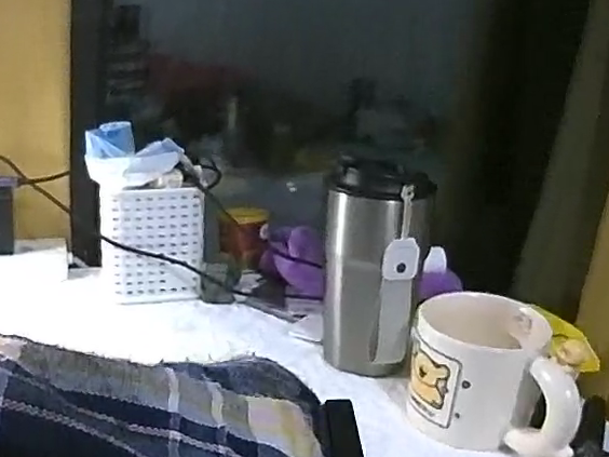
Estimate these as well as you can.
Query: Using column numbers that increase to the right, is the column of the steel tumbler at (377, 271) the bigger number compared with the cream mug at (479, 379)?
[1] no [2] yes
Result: [1] no
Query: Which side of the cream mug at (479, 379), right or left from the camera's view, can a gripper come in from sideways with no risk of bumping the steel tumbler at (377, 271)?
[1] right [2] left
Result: [1] right
